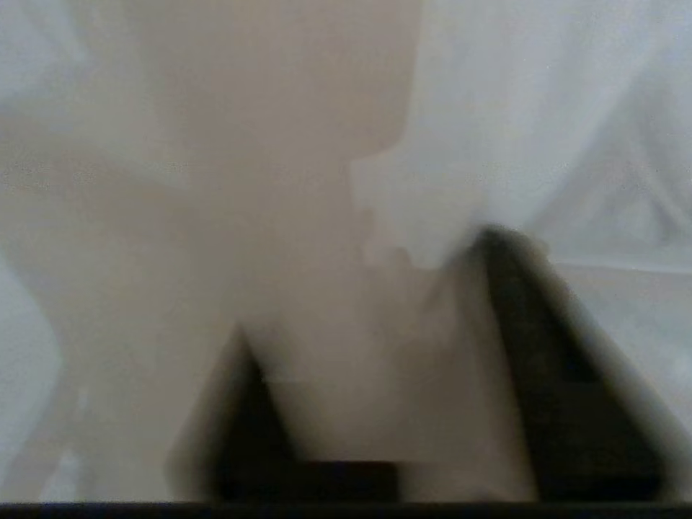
**What's the distance between the point at [688, 158] and the point at [300, 32] (metres)?**
0.103

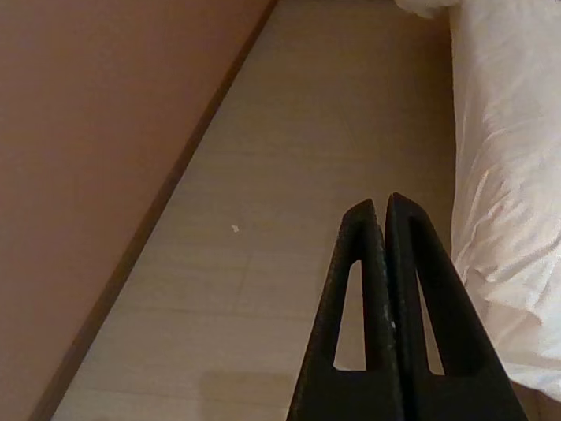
**What's the distance between the point at [553, 309] and the point at [1, 206] (metres)?**
0.786

